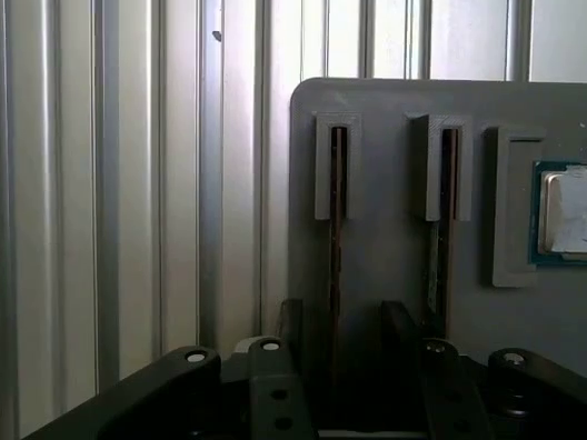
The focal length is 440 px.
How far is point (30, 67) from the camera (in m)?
0.166
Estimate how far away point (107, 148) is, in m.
0.168
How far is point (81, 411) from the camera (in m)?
0.084
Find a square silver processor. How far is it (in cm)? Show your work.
Pixel: (584, 198)
Endpoints: (581, 255), (586, 165)
Size in the image = sqrt((586 - 581)**2 + (255 - 165)**2) = 90 px
Physical size ~ 3.2 cm
Depth = focal length * physical size / size in the image = 440 * 3.2 / 90 = 15.6 cm
